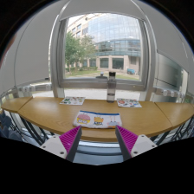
**Question:** How far is pixel (157, 108) from where the picture was taken?
**Answer:** 0.51 m.

**Question:** What is the distance between the camera and the tan wooden table at (43, 111)?
**Answer:** 0.49 m.

**Question:** Check if pixel (60, 86) is closer to camera than pixel (111, 113). (yes/no)
**Answer:** No.

**Question:** What distance is pixel (98, 123) from the camera at?
**Answer:** 0.39 m.

